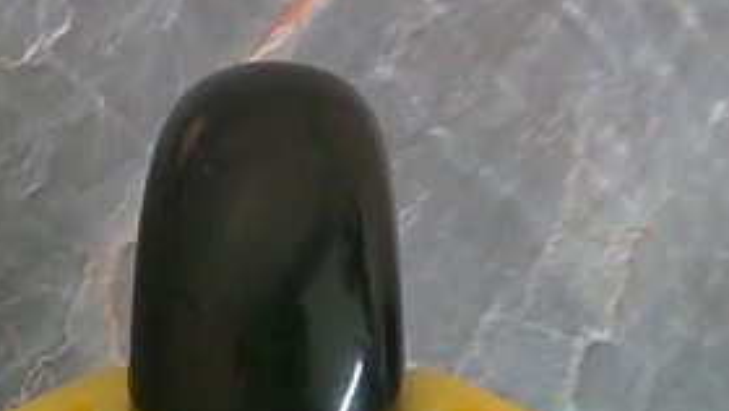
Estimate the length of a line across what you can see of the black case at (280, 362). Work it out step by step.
Physical size ≈ 1.9 cm
Endpoints: (128, 362), (402, 362)
Apparent size = 402 − 128 = 274 px
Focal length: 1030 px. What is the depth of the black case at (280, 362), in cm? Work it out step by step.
Distance from the camera = focal length × physical size ÷ apparent size = 1030 × 1.9 ÷ 274 = 7.1 cm
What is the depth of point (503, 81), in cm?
19.6
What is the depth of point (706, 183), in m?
0.217
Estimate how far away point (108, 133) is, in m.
0.156
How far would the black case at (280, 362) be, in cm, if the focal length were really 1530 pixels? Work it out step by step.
Distance from the camera = focal length × physical size ÷ apparent size = 1530 × 1.9 ÷ 274 = 10.6 cm
